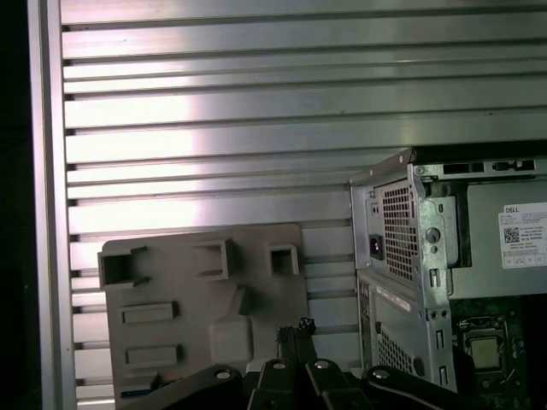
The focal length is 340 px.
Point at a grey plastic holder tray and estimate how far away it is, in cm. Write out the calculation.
Position in the image: (197, 301)
Edge pixels: (109, 322), (306, 296)
Size in pixels = √((306 − 109)² + (322 − 296)²) = 199 px
Actual size ≈ 21.7 cm
Depth = focal length × actual size ÷ size in pixels = 340 × 21.7 ÷ 199 = 37.1 cm
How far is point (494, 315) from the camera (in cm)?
36.2
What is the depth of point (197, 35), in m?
0.384
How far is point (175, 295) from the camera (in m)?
0.367
